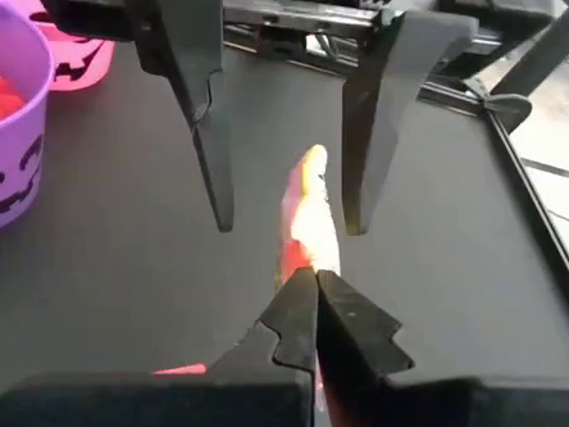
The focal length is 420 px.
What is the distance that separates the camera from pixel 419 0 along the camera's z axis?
6.21 inches

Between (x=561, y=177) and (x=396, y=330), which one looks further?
(x=561, y=177)

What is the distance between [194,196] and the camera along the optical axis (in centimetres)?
38.4

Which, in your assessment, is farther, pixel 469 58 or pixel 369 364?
pixel 469 58

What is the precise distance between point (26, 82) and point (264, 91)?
0.277 m

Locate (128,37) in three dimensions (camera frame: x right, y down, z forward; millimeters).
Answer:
(-64, -72, 169)

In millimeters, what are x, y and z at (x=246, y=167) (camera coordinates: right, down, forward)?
(-39, -47, 428)

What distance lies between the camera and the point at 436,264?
448mm

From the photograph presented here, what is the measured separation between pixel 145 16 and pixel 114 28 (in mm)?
45

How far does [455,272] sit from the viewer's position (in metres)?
0.452

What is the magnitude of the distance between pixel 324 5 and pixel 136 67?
14.22 inches

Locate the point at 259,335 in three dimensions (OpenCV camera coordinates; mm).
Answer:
(-4, 20, 69)

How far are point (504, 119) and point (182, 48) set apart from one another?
68.8cm

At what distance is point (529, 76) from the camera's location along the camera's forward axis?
1798 millimetres

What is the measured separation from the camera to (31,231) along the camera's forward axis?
31.1 centimetres

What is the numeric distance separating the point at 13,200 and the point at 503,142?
633 millimetres

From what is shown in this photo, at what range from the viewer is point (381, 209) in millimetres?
464

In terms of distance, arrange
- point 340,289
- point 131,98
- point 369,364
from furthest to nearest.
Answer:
1. point 131,98
2. point 340,289
3. point 369,364

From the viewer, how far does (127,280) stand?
317 mm

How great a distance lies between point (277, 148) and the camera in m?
0.461

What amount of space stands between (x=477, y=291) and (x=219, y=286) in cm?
28.2

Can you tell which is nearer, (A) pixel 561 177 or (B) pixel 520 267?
(B) pixel 520 267

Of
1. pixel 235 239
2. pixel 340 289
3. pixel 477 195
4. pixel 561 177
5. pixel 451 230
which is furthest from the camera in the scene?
pixel 561 177
